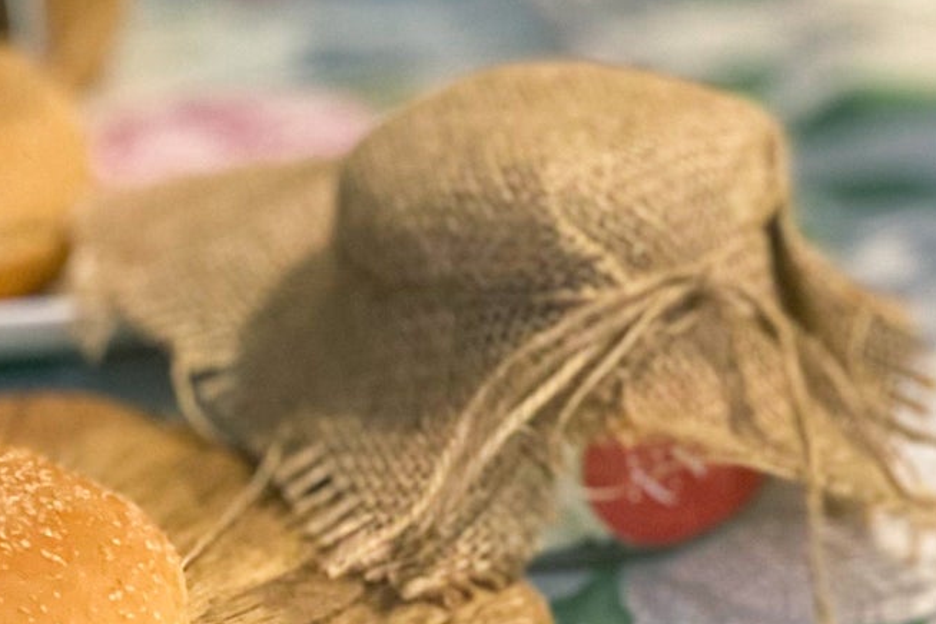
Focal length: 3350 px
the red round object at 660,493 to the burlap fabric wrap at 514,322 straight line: 5.0 cm
